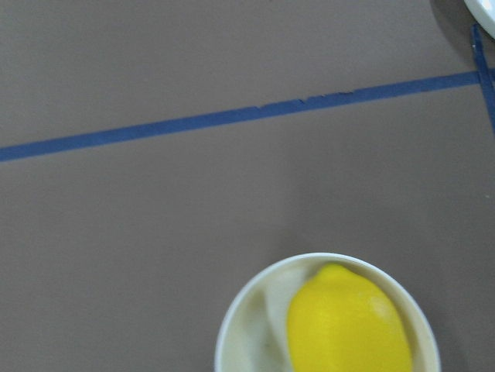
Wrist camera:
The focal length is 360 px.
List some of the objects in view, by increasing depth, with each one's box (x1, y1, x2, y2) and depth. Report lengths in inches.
1. blue tape: [0, 72, 479, 162]; 10.0 in
2. blue tape: [471, 24, 495, 133]; 10.2 in

